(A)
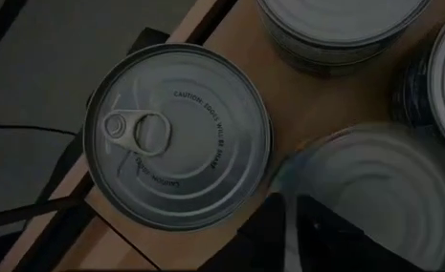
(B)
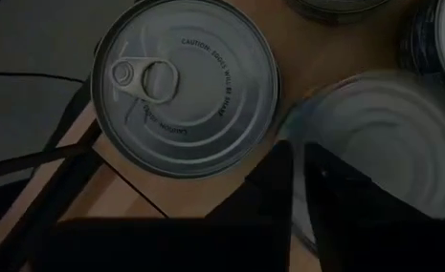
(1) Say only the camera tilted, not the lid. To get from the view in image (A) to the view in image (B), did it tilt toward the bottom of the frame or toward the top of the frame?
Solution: toward the bottom of the frame
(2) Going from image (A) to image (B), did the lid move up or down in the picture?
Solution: up
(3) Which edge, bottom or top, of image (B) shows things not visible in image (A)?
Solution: bottom
